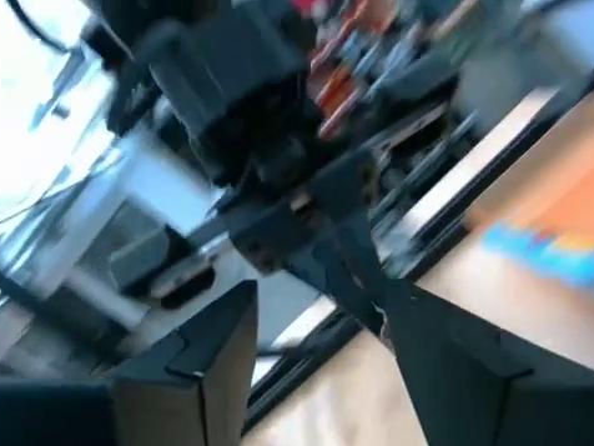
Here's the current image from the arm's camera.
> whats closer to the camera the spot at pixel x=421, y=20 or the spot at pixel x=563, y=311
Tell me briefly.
The spot at pixel x=563, y=311 sits closer.
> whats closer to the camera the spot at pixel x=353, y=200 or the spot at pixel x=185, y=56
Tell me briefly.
The spot at pixel x=185, y=56 sits closer.
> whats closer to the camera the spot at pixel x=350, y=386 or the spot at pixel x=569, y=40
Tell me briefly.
The spot at pixel x=350, y=386 sits closer.
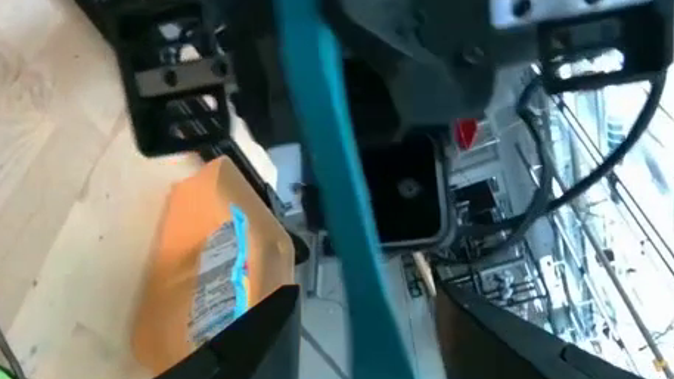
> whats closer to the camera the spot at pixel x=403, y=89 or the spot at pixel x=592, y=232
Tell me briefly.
The spot at pixel x=403, y=89 sits closer.
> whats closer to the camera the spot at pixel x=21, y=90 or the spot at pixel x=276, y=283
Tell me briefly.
The spot at pixel x=21, y=90 sits closer.
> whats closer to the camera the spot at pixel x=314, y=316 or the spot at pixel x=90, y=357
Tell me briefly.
The spot at pixel x=90, y=357 sits closer.
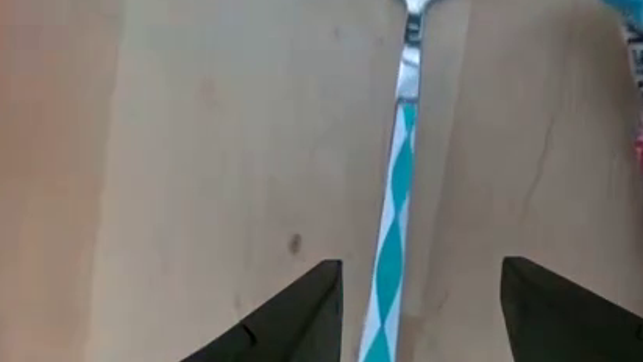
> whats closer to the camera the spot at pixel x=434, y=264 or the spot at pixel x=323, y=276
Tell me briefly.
The spot at pixel x=323, y=276 sits closer.
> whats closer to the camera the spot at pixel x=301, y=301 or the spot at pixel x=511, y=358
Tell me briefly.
The spot at pixel x=301, y=301 sits closer.
